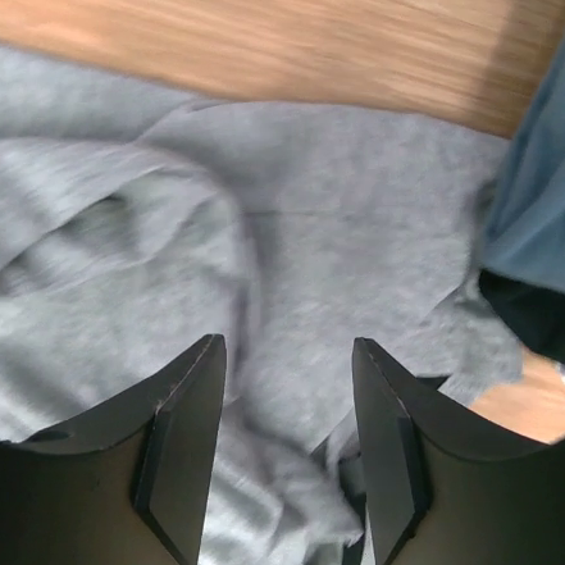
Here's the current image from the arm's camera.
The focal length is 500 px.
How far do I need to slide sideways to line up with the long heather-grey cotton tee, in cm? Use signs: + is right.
-7.2

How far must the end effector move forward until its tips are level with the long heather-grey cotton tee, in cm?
4.9

